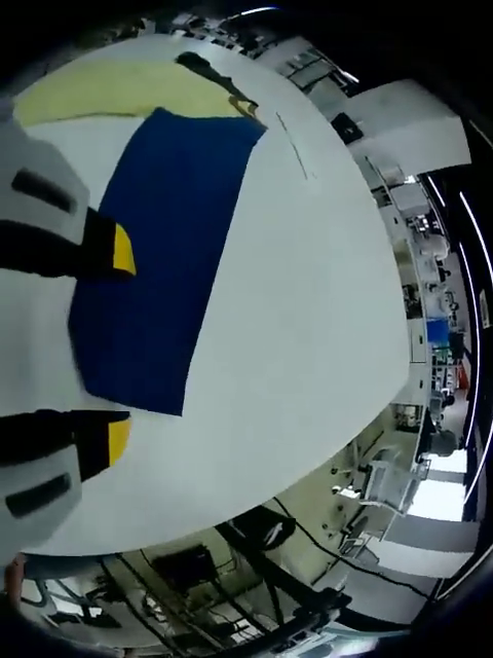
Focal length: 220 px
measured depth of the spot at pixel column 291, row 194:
25 cm.
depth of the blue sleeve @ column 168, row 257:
15 cm.
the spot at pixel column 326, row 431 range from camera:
25 cm.
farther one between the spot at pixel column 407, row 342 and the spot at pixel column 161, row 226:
The spot at pixel column 407, row 342.
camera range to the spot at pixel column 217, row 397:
17 cm.
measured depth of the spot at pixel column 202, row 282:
16 cm.
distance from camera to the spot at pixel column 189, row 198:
16 cm.
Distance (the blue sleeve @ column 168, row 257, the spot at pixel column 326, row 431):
27 cm.
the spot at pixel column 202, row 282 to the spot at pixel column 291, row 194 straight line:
22 cm.
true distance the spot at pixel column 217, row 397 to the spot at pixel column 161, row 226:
14 cm.
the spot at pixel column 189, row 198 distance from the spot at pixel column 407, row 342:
82 cm.
